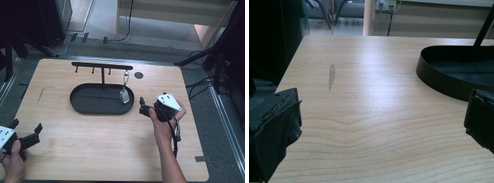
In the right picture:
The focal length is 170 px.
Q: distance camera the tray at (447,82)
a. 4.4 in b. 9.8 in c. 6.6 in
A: b
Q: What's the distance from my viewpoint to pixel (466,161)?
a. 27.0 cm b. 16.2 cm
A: b
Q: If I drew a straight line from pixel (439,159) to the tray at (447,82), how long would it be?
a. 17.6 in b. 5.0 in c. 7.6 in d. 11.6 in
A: b
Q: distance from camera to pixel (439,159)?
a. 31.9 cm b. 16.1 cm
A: b
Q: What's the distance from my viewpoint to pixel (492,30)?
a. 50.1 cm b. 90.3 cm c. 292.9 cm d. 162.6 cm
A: d
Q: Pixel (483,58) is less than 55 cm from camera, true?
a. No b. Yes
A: b
